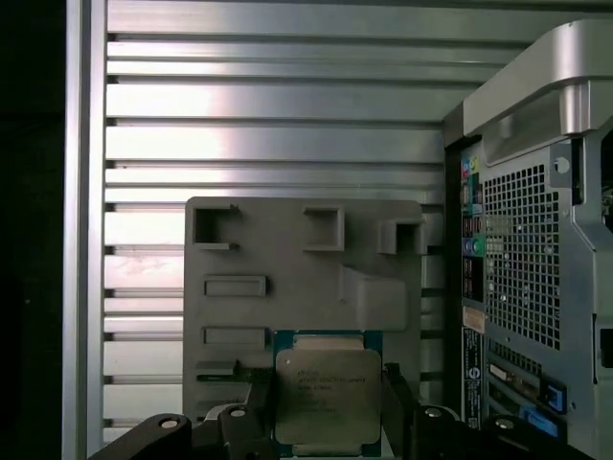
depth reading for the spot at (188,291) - 34.4 cm
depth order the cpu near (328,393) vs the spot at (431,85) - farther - the spot at (431,85)
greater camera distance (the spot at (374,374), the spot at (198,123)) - the spot at (198,123)
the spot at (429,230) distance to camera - 36.0 cm
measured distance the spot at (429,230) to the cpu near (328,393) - 24.6 cm
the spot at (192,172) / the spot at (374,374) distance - 26.8 cm
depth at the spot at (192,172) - 35.5 cm
